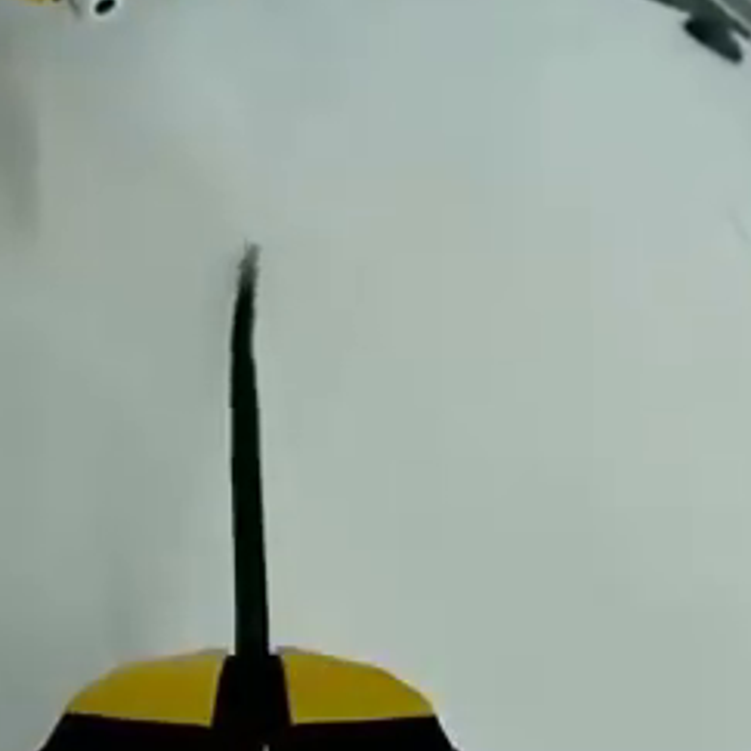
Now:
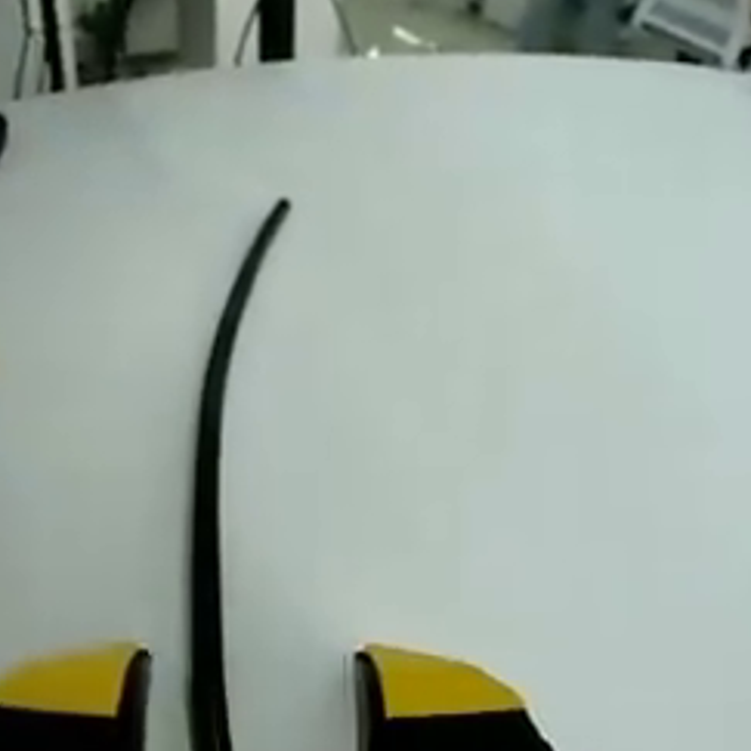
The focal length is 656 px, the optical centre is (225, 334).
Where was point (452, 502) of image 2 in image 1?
[275, 82]
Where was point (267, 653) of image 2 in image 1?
[182, 100]
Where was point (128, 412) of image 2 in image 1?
[149, 37]
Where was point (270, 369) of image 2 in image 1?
[215, 35]
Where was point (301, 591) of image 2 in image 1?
[201, 89]
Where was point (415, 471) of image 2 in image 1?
[263, 71]
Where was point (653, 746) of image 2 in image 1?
[331, 166]
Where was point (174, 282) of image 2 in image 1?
[182, 3]
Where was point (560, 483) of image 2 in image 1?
[329, 91]
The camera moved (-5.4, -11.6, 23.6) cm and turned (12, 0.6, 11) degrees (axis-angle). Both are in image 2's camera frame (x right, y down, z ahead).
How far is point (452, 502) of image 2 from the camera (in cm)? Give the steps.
Same point in image 1: (275, 82)
Lens distortion: too large to triangulate
Estimated depth ≈ 15.5 cm
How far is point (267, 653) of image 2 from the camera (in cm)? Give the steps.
Same point in image 1: (182, 100)
Lens distortion: too large to triangulate
Estimated depth ≈ 12.7 cm
